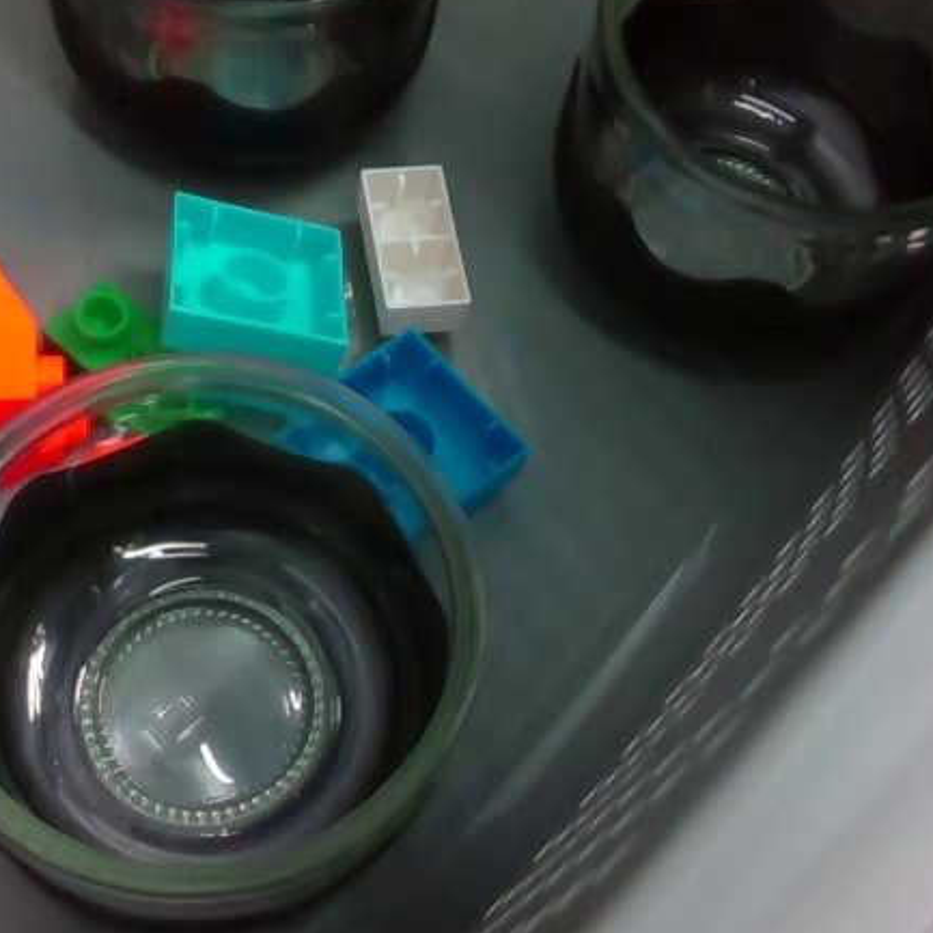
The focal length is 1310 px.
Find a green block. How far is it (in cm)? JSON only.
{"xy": [106, 328], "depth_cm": 23.2}
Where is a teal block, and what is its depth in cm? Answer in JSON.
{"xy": [255, 283], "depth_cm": 23.6}
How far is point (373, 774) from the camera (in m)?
0.200
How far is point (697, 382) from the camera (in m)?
0.251
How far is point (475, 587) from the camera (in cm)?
17.6
